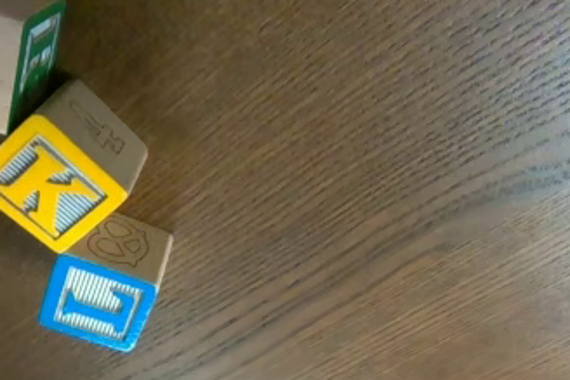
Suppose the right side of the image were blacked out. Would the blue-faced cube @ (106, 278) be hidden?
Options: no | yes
no
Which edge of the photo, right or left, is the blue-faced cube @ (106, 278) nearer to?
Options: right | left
left
